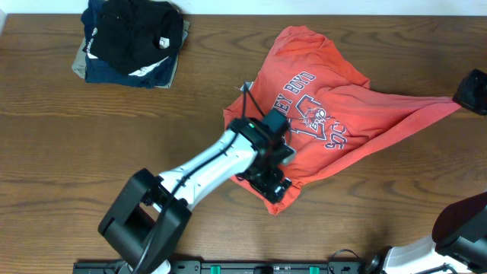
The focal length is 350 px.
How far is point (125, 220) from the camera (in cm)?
45.1
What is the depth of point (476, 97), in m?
0.649
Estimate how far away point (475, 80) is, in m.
0.657
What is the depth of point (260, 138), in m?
0.592
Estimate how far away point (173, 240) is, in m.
0.458
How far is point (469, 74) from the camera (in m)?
0.660
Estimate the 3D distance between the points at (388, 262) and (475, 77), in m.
0.390
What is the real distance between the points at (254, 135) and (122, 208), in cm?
24.6
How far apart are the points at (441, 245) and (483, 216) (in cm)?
8.1
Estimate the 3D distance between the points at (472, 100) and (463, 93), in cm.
2.1
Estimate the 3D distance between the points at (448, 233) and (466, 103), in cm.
31.4
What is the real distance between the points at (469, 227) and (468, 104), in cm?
32.1
